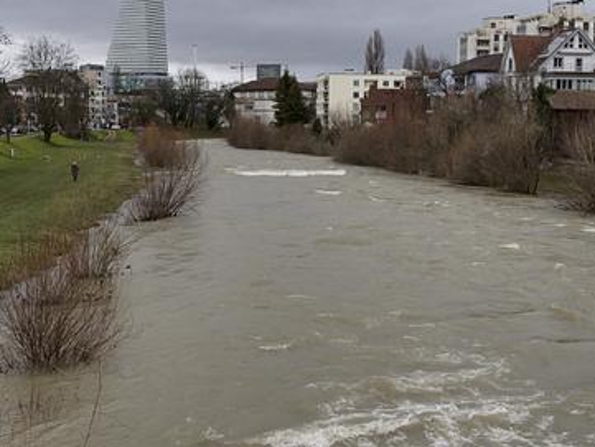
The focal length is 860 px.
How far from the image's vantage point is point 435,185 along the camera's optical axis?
4259cm

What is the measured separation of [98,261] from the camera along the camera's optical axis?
1540 cm

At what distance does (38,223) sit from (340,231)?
28.3ft

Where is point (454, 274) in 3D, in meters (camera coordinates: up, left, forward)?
(-1.07, -3.27, 17.98)

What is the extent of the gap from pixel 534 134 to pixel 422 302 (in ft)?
82.0

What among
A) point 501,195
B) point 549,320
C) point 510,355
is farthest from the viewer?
point 501,195

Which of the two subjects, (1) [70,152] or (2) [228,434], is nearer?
(2) [228,434]

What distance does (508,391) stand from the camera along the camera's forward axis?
1021cm

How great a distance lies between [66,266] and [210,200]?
2285 centimetres

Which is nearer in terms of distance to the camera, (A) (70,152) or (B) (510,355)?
(B) (510,355)

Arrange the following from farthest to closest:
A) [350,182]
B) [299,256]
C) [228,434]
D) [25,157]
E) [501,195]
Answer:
1. [25,157]
2. [350,182]
3. [501,195]
4. [299,256]
5. [228,434]

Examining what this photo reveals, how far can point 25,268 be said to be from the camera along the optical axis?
1265cm

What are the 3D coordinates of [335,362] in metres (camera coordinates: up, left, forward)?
(-1.83, -0.50, 11.34)

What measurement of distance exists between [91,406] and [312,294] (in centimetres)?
676

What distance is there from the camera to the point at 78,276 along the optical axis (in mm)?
13429

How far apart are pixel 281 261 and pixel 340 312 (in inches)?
220

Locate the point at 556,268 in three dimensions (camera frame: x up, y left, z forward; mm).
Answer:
(-988, -5734, 19085)

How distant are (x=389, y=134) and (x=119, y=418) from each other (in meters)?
47.0

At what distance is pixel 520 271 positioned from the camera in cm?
1853

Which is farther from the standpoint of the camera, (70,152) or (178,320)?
(70,152)

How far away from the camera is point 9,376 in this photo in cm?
1058

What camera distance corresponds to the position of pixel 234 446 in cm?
851

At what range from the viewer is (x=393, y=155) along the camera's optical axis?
177 feet
